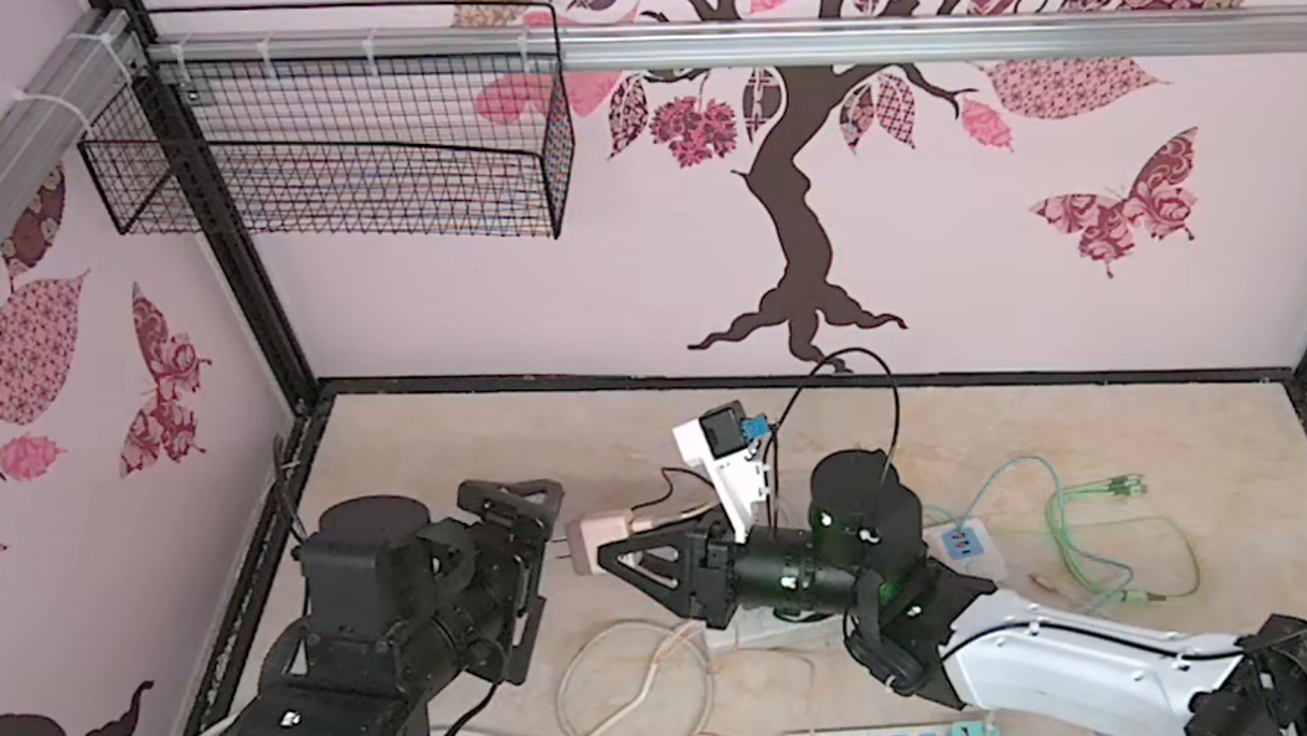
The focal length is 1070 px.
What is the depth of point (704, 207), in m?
1.109
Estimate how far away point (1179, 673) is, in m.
0.543
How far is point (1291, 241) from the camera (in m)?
1.172
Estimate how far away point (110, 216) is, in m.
0.860
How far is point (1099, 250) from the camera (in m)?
1.179
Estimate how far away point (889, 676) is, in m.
0.687
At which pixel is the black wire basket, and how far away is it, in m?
(435, 119), 0.968 m
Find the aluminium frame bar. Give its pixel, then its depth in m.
(65, 96), 0.811 m
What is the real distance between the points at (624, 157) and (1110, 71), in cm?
47.5
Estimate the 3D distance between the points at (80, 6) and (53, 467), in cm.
38.4
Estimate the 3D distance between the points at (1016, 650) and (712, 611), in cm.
20.6
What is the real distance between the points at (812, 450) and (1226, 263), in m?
0.507
